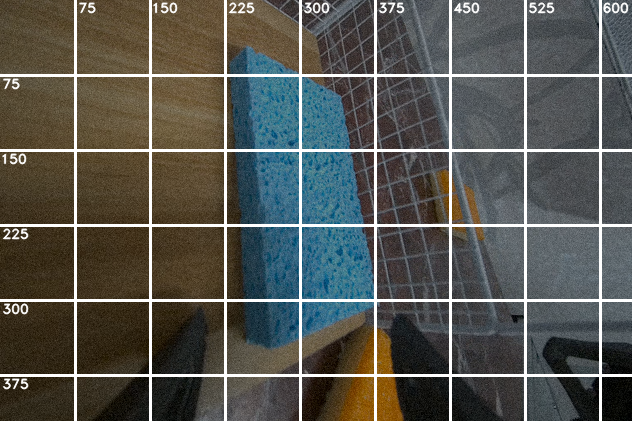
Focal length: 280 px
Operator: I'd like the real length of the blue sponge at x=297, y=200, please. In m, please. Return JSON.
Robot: {"value_m": 0.121}
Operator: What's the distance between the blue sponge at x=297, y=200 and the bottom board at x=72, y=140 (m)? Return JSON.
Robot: {"value_m": 0.085}
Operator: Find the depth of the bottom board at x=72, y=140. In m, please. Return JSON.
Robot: {"value_m": 0.088}
